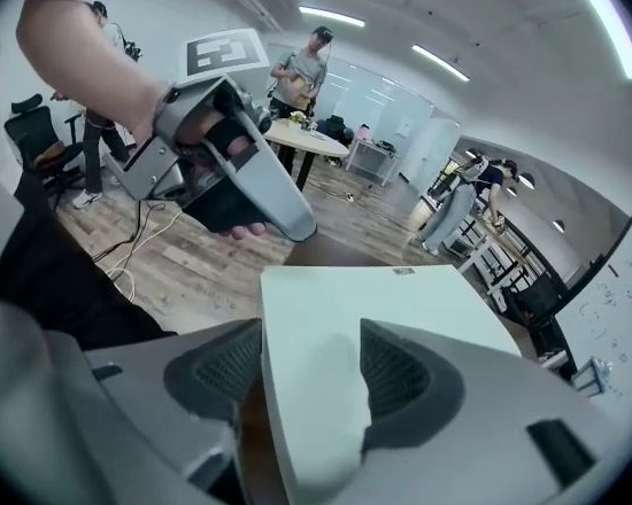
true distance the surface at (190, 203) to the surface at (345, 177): 3.34m
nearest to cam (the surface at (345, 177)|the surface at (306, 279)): the surface at (306, 279)
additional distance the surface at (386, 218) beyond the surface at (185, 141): 2.31m
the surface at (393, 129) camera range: 3.35m
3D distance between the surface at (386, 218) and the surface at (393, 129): 2.73m
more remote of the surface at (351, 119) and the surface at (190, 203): the surface at (351, 119)
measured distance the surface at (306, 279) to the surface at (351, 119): 4.56m
